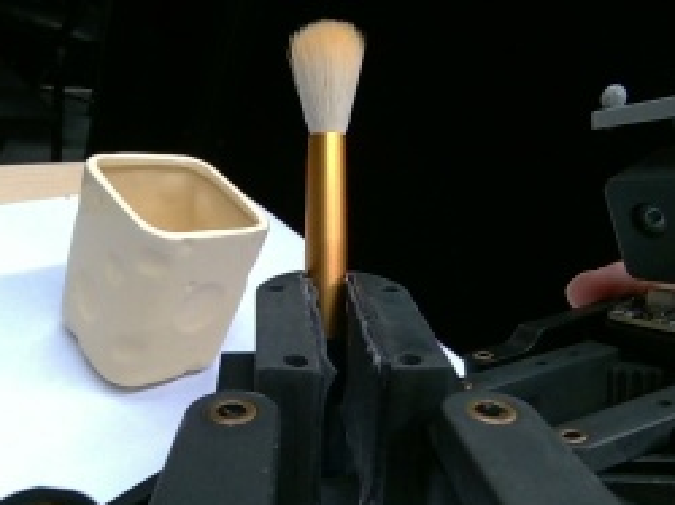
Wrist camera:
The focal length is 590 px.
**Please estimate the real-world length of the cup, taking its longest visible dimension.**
13.7 cm.

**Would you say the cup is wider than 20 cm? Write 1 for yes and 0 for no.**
0

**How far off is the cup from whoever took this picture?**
28.1 cm.

